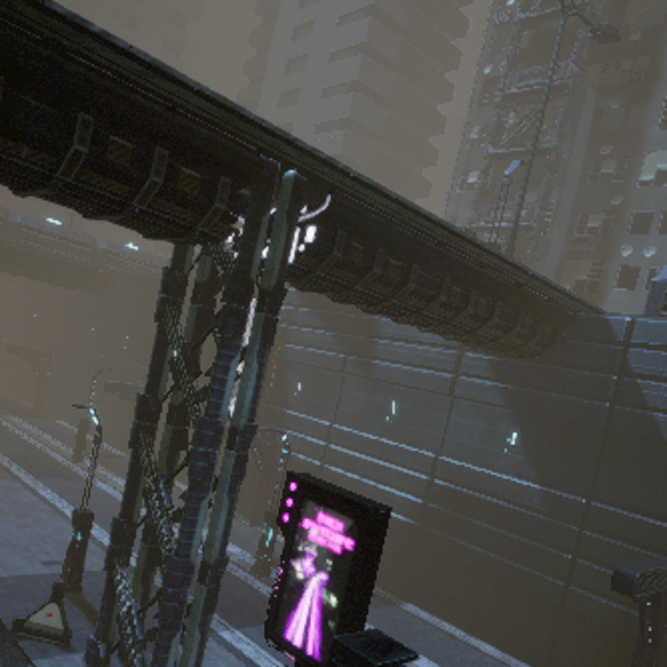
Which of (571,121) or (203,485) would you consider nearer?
(203,485)

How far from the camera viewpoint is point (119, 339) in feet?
149

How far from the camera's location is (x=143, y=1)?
2910 inches

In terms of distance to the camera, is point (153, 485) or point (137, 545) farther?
point (137, 545)

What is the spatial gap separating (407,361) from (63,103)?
18.6 meters

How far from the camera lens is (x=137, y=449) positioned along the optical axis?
47.8 ft

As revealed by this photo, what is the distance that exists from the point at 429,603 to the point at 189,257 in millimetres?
16507

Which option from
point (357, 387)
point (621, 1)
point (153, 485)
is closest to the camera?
point (153, 485)

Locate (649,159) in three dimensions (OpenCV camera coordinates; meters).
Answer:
(16.97, -9.09, 36.65)

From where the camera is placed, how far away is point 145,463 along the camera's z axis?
14.2 metres

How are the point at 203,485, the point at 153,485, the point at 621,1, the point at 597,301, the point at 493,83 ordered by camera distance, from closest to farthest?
the point at 203,485
the point at 153,485
the point at 597,301
the point at 621,1
the point at 493,83

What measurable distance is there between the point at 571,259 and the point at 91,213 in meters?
31.7

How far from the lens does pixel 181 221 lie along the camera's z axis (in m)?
12.2

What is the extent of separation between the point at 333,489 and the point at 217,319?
173 inches

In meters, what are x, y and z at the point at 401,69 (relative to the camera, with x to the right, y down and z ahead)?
(5.67, -22.17, 58.42)

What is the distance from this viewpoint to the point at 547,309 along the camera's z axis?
20.7 meters

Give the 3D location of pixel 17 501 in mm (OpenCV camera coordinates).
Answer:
(-13426, 7187, 25961)

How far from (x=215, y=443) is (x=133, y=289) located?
3403cm

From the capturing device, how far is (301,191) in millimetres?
14108

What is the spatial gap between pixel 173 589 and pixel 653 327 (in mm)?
16265

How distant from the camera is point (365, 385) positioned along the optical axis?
28.4 metres

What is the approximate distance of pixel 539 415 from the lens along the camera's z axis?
73.3ft

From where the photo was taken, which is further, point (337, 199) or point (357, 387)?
point (357, 387)
